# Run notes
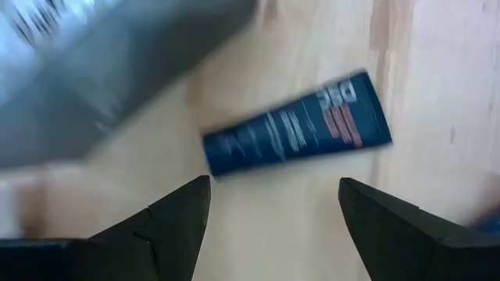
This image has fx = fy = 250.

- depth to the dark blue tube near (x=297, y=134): 5.5 inches
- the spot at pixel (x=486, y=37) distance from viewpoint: 5.5 inches
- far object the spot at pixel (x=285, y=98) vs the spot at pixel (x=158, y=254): the spot at pixel (x=285, y=98)
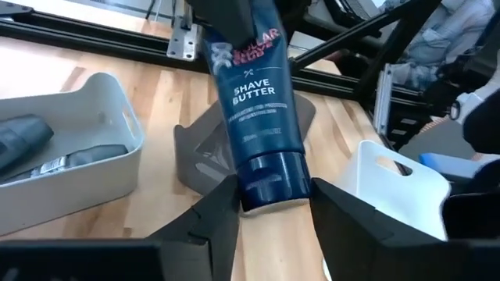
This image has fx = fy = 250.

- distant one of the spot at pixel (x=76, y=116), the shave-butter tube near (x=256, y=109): the spot at pixel (x=76, y=116)
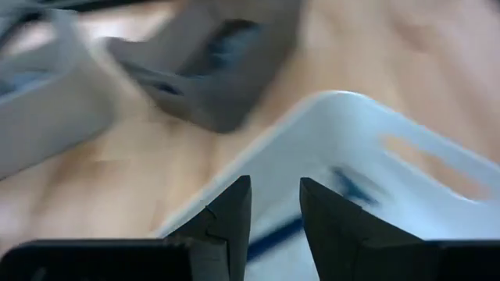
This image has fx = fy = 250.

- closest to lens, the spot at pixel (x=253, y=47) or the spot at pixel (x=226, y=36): the spot at pixel (x=253, y=47)
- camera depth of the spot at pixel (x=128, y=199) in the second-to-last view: 11.4 inches
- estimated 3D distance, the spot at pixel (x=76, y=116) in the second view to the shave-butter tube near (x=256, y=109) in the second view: 12.1 inches
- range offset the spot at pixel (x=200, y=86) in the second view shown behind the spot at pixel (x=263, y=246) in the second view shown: 6.8 inches
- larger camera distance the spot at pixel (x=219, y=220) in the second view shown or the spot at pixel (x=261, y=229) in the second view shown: the spot at pixel (x=261, y=229) in the second view shown
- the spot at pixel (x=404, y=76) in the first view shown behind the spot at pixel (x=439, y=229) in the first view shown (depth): 3.3 inches
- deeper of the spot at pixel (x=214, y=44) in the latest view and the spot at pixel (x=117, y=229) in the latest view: the spot at pixel (x=214, y=44) in the latest view
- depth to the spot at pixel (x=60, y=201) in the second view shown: 9.3 inches
